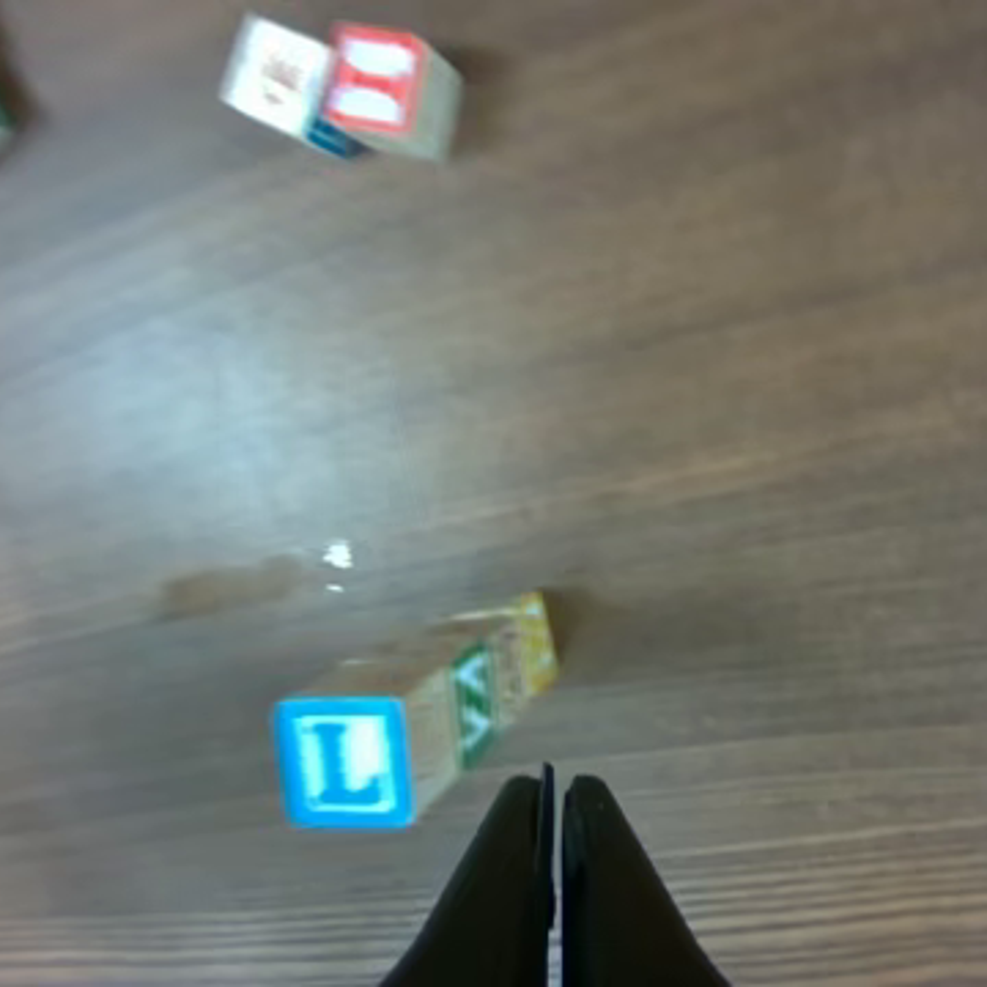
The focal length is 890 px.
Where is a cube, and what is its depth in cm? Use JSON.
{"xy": [390, 105], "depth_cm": 28.1}
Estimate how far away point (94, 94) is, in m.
0.346
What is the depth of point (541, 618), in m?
0.307
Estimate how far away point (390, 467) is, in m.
0.323
